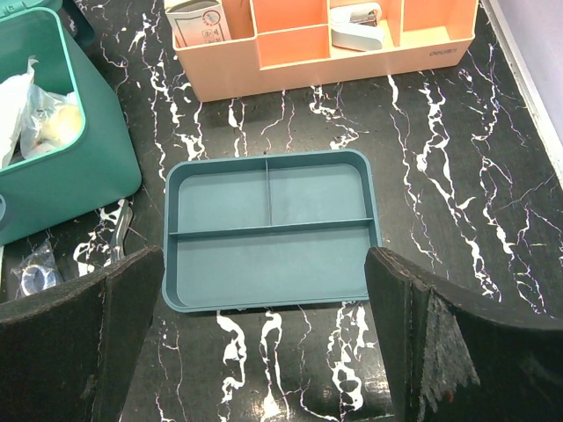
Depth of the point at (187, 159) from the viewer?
around 40.2 centimeters
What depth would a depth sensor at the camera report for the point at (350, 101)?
around 41.6 centimeters
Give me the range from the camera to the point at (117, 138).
around 34.7 centimeters
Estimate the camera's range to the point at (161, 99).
around 42.8 centimeters
